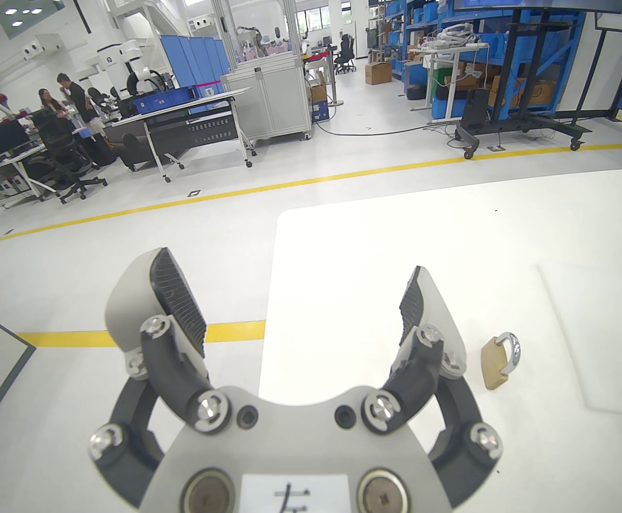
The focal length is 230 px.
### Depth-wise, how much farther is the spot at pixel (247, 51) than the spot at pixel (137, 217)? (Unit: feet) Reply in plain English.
The depth gap between the spot at pixel (137, 217) and the farther spot at pixel (247, 51) is 1.5 feet.

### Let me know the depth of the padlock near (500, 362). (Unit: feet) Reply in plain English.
Along the camera's viewing axis, the padlock near (500, 362) is 0.7 feet out.

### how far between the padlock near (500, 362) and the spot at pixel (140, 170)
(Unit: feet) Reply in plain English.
The 3D distance between the padlock near (500, 362) and the spot at pixel (140, 170) comes to 14.6 feet.

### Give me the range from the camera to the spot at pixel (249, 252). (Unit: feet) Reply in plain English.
The spot at pixel (249, 252) sits 5.4 feet from the camera.

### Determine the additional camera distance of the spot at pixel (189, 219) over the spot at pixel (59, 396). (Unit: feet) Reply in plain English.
The depth gap between the spot at pixel (59, 396) and the farther spot at pixel (189, 219) is 3.3 feet.

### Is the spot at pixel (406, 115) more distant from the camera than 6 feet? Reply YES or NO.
YES

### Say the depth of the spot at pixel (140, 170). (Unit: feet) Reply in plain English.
The depth of the spot at pixel (140, 170) is 11.4 feet.

